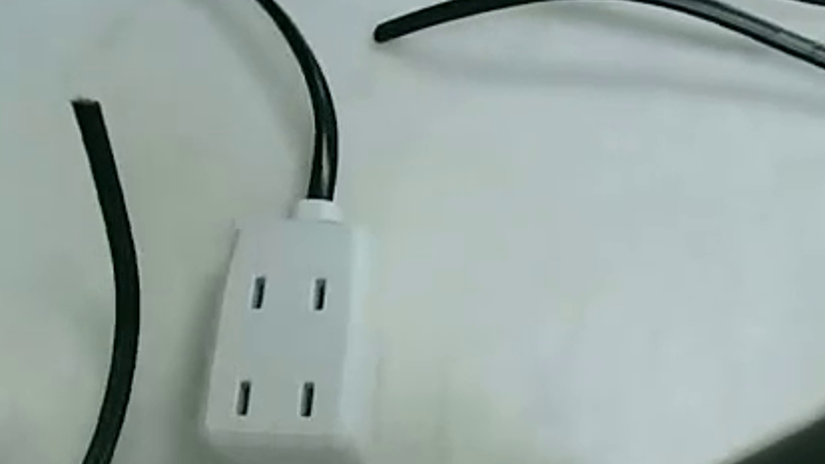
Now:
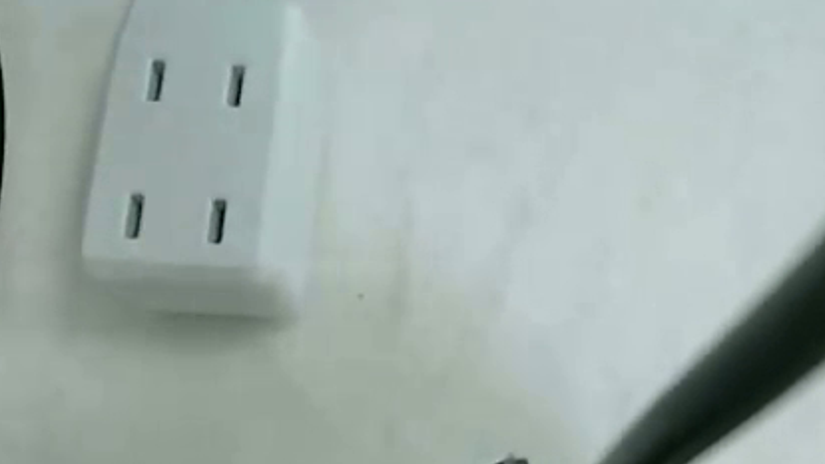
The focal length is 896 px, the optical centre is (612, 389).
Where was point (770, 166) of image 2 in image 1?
[742, 327]
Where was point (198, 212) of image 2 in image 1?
[292, 393]
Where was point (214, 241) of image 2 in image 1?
[305, 415]
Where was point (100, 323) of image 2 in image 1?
out of view
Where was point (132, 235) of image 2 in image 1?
[242, 413]
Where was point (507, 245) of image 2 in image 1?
[533, 401]
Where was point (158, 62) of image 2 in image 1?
[260, 279]
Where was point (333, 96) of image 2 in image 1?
[393, 290]
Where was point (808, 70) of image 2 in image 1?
[769, 250]
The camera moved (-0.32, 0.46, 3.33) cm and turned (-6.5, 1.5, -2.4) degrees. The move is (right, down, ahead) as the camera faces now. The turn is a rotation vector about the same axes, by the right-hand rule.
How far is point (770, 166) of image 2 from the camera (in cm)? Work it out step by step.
In image 1: (742, 327)
Lens distortion: small
With the camera's turn undone = (742, 327) rotated by (6.5, -1.5, 2.4) degrees = (724, 229)
Shift in y = 229 - 166 = 63 px
Pixels from centre = 229 - 389 = -160 px
Depth = (focal length * move down - pixels from centre * move ahead) / shift = (896 * 0.46 - (-160) * 3.33) / 63 = (412.16 - (-532.8)) / 63 = 944.96 / 63 = 15.0 cm
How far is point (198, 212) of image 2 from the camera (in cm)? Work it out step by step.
In image 1: (292, 393)
Lens distortion: small
With the camera's turn undone = (292, 393) rotated by (6.5, -1.5, 2.4) degrees = (265, 276)
Shift in x = 265 - 198 = 67 px
Pixels from centre = 265 - 612 = -347 px
Depth = (focal length * move right - pixels from centre * move ahead) / shift = (896 * (-0.32) - (-347) * 3.33) / 67 = (-286.72 - (-1155.51)) / 67 = 868.79 / 67 = 13.0 cm
